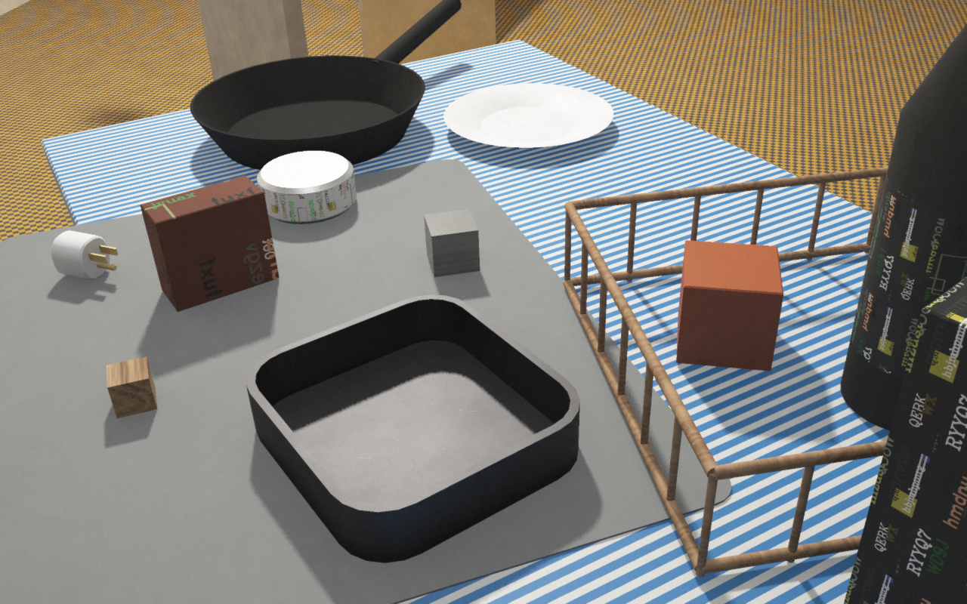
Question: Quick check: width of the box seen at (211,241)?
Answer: 87 mm

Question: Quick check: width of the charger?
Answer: 48 mm

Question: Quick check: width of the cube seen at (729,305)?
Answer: 64 mm

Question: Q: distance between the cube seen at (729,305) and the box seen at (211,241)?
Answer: 375 mm

